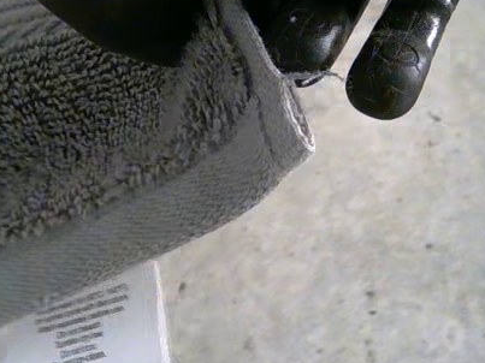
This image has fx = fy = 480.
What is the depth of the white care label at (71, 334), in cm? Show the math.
Physical size ≈ 16.5 cm
Opposite edges: (6, 350), (164, 313)
Apparent size = √((164 - 6)² + (350 - 313)²) = 162 px
Distance from the camera = focal length × physical size / apparent size = 480 × 16.5 / 162 = 48.9 cm
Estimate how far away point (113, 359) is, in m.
0.512
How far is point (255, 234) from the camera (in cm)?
61.5
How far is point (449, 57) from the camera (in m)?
0.827
